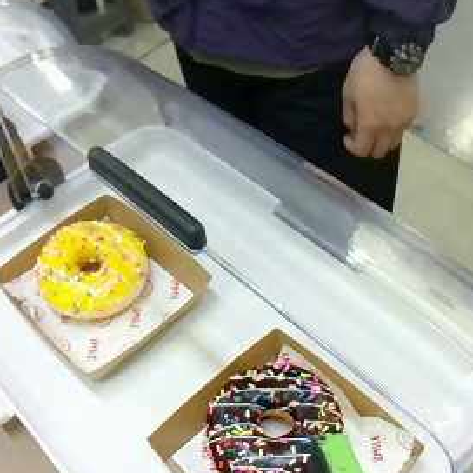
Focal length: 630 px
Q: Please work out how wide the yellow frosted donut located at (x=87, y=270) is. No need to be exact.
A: About 92 mm across.
